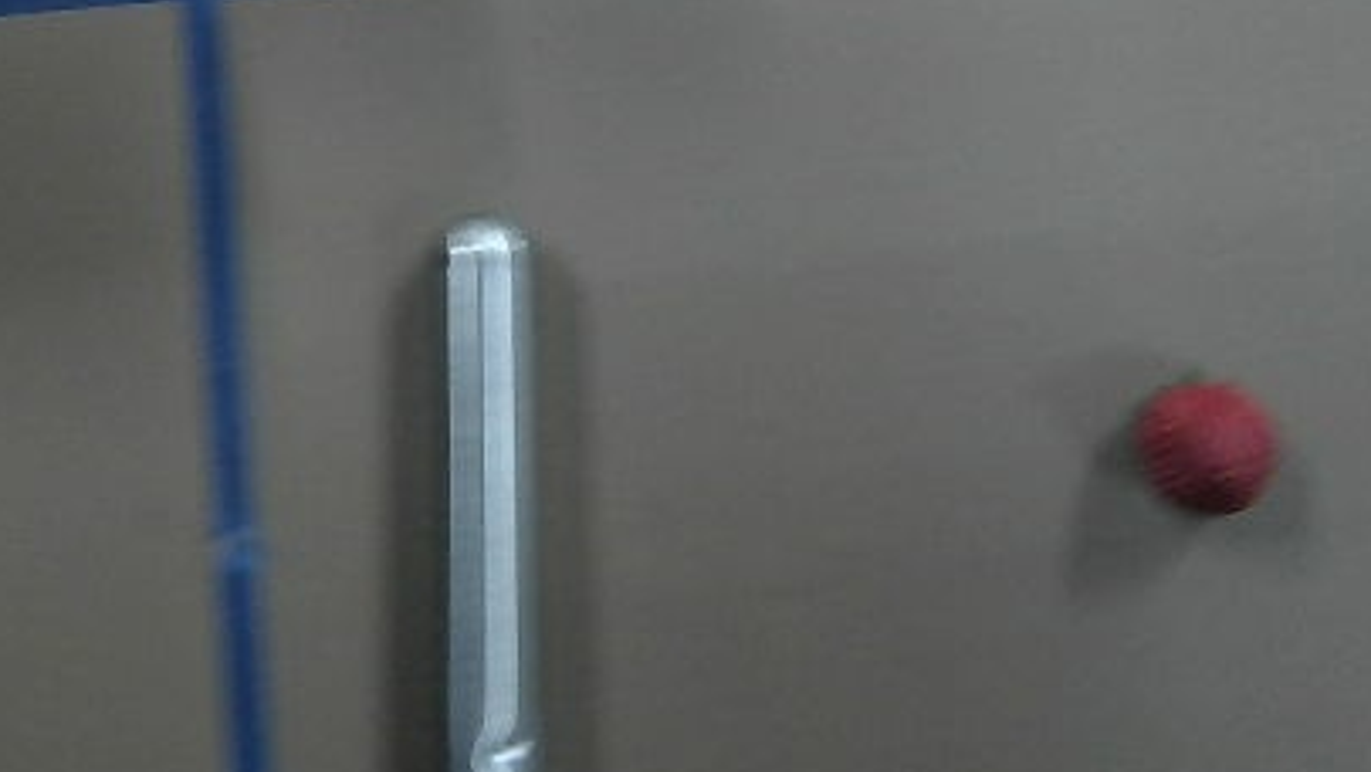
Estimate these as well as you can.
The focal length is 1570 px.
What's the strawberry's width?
about 30 mm
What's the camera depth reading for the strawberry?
about 349 mm
